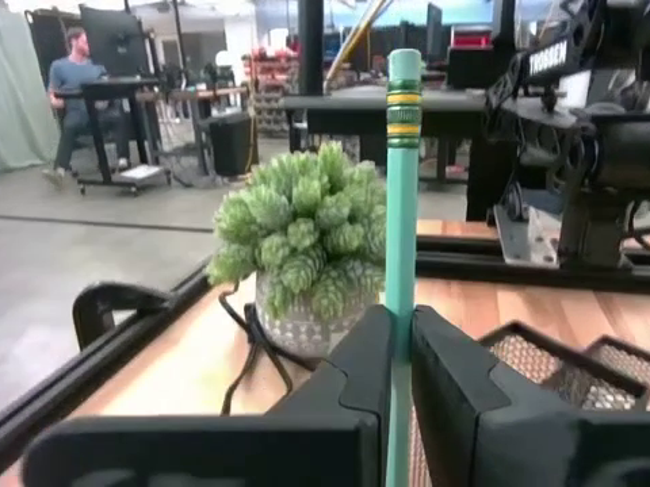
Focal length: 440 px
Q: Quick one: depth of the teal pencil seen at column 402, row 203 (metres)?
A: 0.10
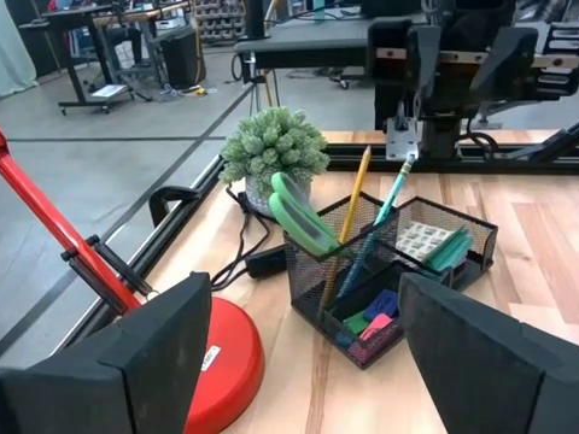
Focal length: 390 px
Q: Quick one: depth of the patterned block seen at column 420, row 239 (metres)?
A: 0.46
